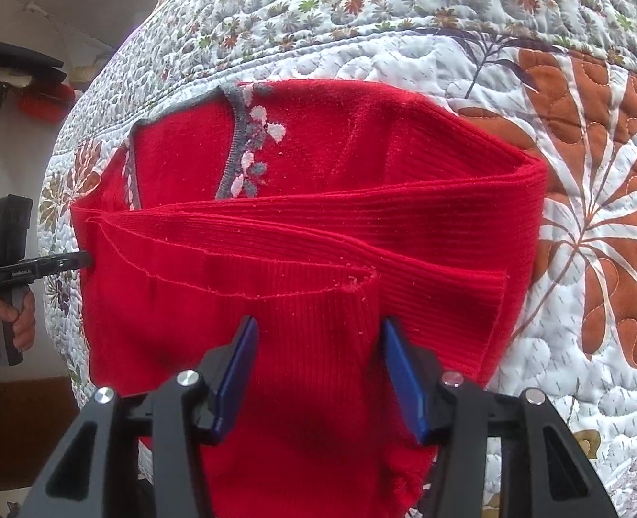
The distance between the lens and the surface at x=171, y=130 is 20.3 cm.
The range offset of the surface at x=152, y=153 beyond the surface at x=235, y=256 is 6.4 cm.
The surface at x=179, y=142 is at a depth of 19.7 cm.
